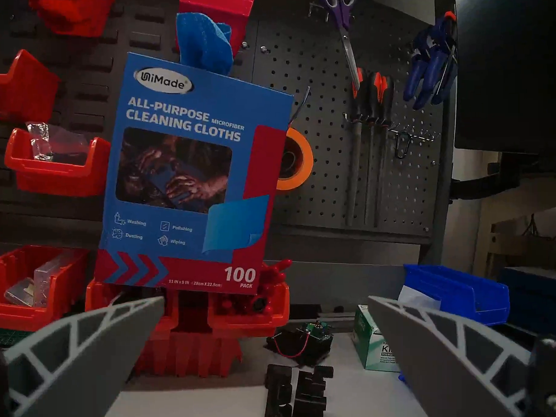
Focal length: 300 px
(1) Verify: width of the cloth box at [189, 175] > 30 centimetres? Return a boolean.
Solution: False
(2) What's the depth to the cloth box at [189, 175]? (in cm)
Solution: Roughly 30.6 centimetres
